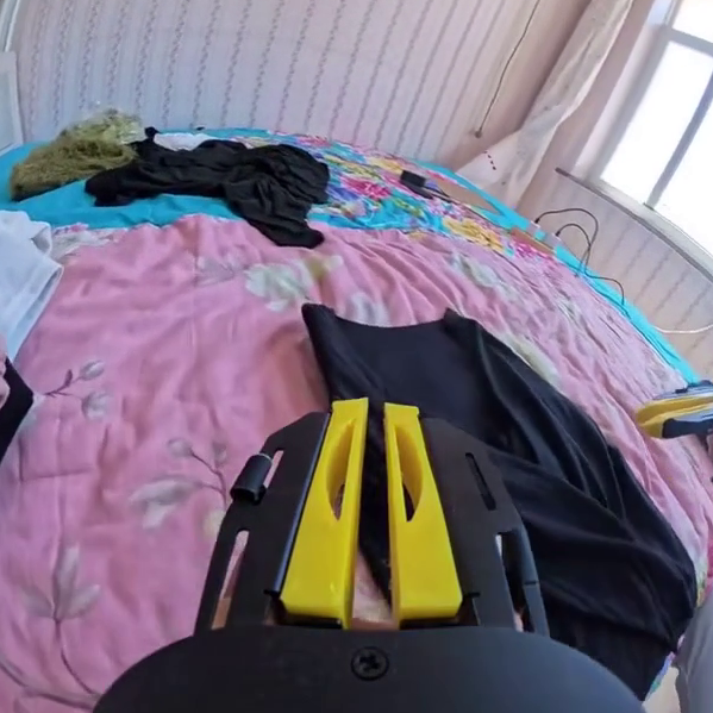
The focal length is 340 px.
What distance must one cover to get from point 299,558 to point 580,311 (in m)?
0.869

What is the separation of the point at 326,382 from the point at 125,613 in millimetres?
251

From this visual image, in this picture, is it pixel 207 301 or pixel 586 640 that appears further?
pixel 207 301

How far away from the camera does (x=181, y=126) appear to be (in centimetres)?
121.7

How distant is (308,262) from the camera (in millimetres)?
486

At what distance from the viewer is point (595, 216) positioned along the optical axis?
150.7 centimetres

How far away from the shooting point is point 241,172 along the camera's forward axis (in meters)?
0.691

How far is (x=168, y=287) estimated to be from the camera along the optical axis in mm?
361

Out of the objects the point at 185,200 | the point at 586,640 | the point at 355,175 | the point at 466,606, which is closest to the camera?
the point at 466,606

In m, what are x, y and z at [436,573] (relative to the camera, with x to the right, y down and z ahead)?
(0.016, 0.045, 0.060)

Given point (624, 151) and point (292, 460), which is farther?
point (624, 151)

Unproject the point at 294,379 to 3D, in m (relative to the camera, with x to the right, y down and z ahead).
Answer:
(-0.060, 0.021, 0.323)

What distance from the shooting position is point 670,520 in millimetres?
294

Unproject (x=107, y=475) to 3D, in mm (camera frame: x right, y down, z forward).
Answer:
(-188, 81, 201)

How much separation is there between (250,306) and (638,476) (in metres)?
0.559

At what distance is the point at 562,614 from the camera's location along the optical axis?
193 millimetres

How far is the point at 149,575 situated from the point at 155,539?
0.025m

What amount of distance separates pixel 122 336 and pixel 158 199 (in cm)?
42.7

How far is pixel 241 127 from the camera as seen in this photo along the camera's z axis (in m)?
1.334

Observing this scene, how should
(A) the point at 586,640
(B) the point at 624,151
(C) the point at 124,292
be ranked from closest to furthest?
(A) the point at 586,640, (C) the point at 124,292, (B) the point at 624,151

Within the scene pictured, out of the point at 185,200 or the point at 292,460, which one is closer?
the point at 292,460

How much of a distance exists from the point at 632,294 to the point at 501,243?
1.059 meters

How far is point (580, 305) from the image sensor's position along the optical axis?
747 mm
